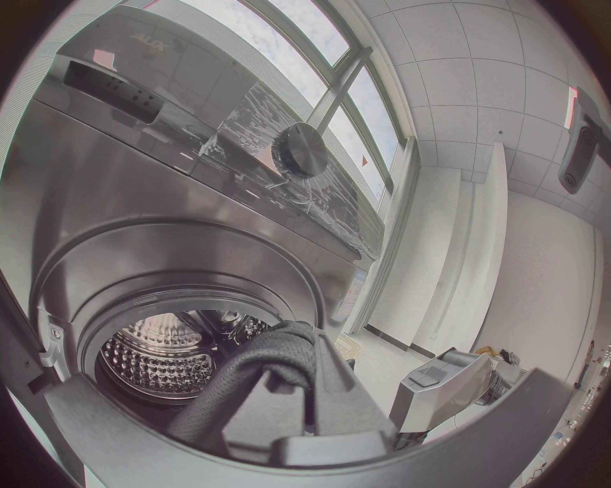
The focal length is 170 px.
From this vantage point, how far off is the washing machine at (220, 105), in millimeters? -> 99 mm.
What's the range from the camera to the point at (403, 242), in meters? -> 2.120 m.
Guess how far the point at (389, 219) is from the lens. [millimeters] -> 1786 mm.
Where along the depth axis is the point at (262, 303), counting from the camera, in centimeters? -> 19.4 cm.
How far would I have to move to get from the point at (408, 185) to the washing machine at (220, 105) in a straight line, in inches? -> 93.5 in.
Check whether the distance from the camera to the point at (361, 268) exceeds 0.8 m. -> No.
